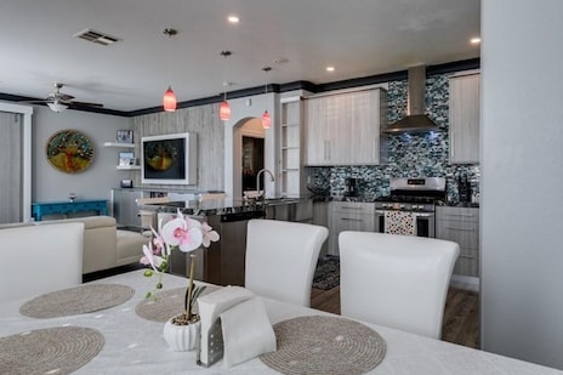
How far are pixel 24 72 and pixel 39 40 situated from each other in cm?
156

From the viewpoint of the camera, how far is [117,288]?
1589 mm

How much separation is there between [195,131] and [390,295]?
591 cm

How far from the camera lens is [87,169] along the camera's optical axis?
7.44m

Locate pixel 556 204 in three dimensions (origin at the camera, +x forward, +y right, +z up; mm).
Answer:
(1520, 1272, -78)

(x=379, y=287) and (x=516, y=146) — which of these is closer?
(x=379, y=287)

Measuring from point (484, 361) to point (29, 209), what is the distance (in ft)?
24.6

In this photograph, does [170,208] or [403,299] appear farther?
[170,208]

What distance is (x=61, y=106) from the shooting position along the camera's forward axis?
212 inches

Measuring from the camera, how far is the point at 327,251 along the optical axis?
483 cm

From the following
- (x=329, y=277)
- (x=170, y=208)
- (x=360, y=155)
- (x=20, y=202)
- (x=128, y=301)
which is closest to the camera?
(x=128, y=301)

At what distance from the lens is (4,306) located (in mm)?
1422

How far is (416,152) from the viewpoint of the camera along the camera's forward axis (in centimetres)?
455

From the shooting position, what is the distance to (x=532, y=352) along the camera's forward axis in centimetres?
161

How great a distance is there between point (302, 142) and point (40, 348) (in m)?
4.39

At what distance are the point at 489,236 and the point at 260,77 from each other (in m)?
3.93

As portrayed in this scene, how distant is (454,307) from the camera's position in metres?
3.09

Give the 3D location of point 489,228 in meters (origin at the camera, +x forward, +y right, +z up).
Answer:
(1.70, 1.06, -0.21)

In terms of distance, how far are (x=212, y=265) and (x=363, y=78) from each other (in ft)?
11.1

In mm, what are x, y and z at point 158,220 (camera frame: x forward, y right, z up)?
(3345, -1117, -295)

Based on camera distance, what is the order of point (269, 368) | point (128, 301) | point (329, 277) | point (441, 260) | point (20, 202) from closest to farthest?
point (269, 368)
point (441, 260)
point (128, 301)
point (329, 277)
point (20, 202)

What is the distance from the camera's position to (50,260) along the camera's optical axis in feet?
5.76
